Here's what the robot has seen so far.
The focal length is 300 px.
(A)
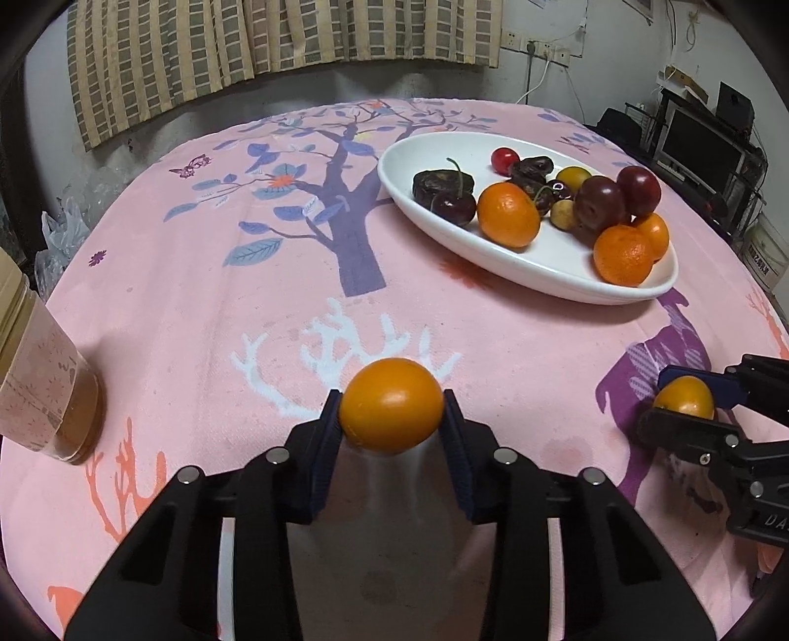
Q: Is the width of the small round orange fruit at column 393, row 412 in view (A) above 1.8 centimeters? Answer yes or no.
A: yes
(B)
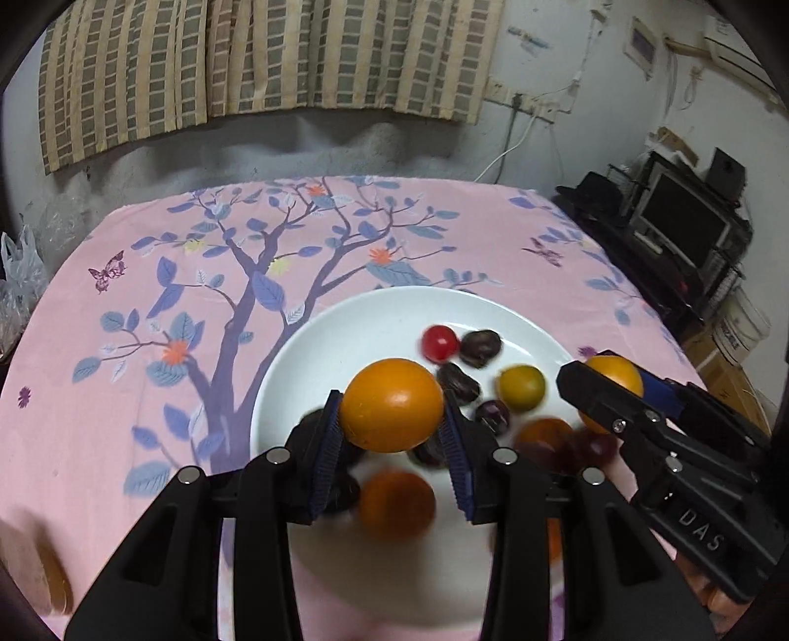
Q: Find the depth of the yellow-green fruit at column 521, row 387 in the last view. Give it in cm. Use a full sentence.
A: The yellow-green fruit at column 521, row 387 in the last view is at a depth of 19.7 centimeters.
